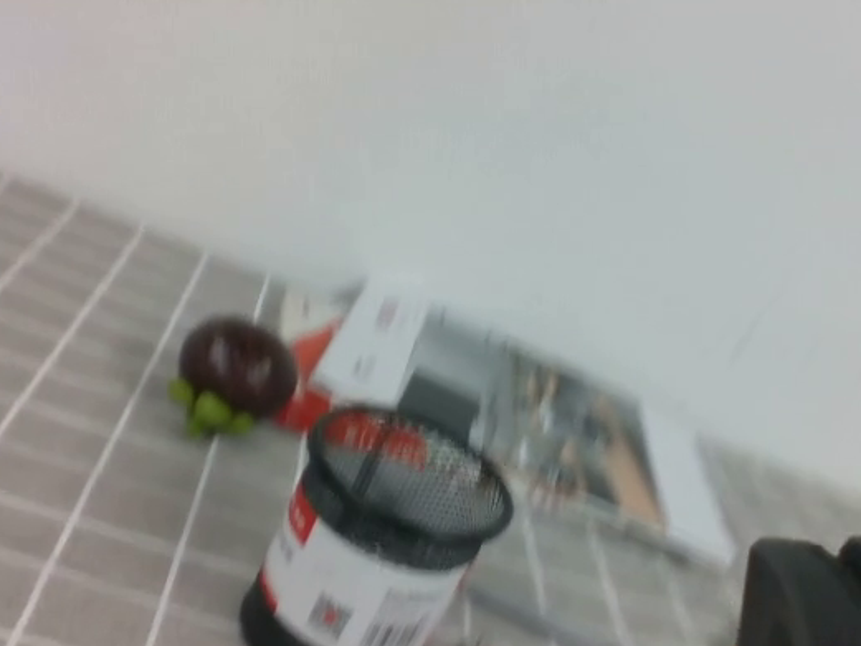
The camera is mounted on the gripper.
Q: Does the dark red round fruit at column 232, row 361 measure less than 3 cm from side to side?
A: Nope
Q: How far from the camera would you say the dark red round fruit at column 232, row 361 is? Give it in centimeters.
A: 52.3 cm
